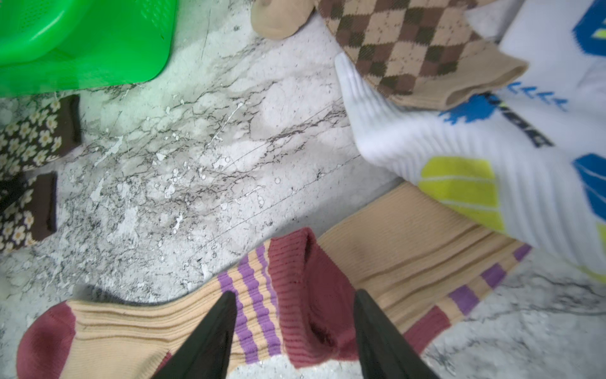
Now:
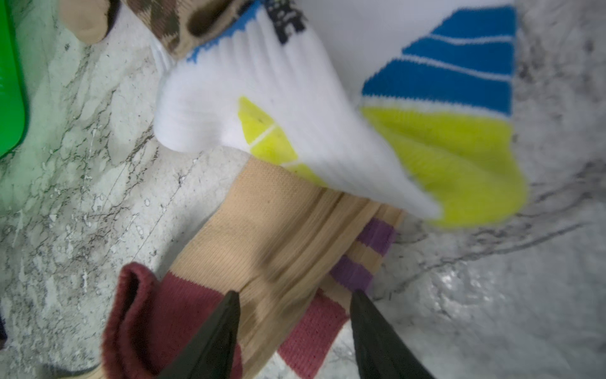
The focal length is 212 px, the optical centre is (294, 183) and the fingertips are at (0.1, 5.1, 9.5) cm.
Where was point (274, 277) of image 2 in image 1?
[403, 278]
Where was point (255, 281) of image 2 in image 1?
[383, 275]
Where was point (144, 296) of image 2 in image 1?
[315, 256]
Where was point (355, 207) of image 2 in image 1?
[492, 249]
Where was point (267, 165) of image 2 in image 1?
[420, 195]
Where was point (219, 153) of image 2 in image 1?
[365, 169]
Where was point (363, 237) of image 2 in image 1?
[483, 273]
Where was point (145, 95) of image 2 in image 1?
[306, 98]
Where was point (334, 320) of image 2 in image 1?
[439, 325]
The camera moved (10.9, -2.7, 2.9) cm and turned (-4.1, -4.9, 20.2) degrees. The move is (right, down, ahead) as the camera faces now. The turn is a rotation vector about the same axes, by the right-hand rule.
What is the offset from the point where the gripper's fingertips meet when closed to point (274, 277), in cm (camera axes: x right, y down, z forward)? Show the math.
In image 1: (403, 278)
Lens distortion: small
Without the rotation = (403, 278) rotated by (4.1, 4.9, -20.2) degrees = (449, 218)
Disparity in x = 449 - 274 = 175 px
Pixels from centre = 449 - 294 = 155 px
Depth = (focal length · move right - pixels from centre · move ahead) / disparity = (212 · 10.9 - 155 · 2.9) / 175 = (2310.8 - 449.5) / 175 = 1861.3 / 175 = 10.6 cm
Right of the camera ≈ -1.0 cm
Down from the camera ≈ 4.4 cm
From the fingertips = (right, down, depth) - fingertips = (-1.0, 4.4, 10.6) - (0.1, 5.1, 9.5) = (-1.1, -0.7, 1.1) cm
If I closed now, would that point be between the fingertips? maybe
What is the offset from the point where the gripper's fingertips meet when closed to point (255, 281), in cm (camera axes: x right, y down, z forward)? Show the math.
In image 1: (383, 275)
Lens distortion: small
Without the rotation = (383, 275) rotated by (4.1, 4.9, -20.2) degrees = (427, 222)
Disparity in x = 427 - 255 = 172 px
Pixels from centre = 427 - 294 = 133 px
Depth = (focal length · move right - pixels from centre · move ahead) / disparity = (212 · 10.9 - 133 · 2.9) / 172 = (2310.8 - 385.7) / 172 = 1925.1 / 172 = 11.2 cm
Right of the camera ≈ -2.1 cm
Down from the camera ≈ 4.8 cm
From the fingertips = (right, down, depth) - fingertips = (-2.1, 4.8, 11.2) - (0.1, 5.1, 9.5) = (-2.2, -0.3, 1.7) cm
If I closed now, would that point be between the fingertips? no
